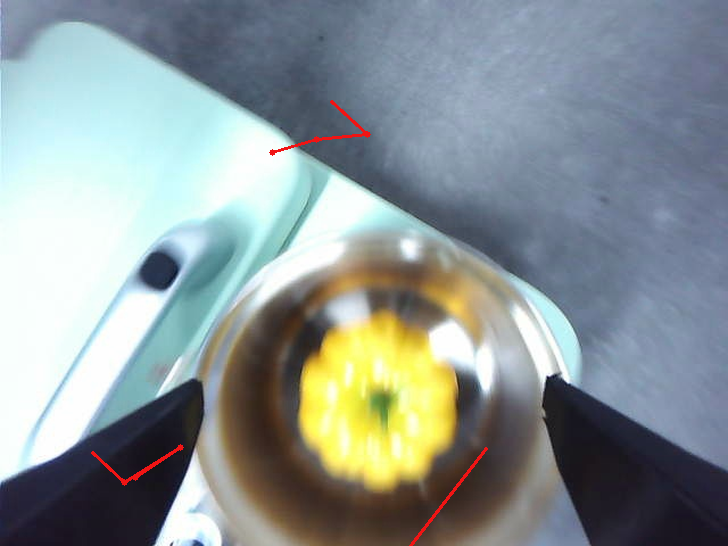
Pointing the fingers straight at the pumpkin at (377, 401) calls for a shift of 0.00 metres to the right and 0.07 metres down.
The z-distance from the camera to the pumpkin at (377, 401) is 0.24 metres.
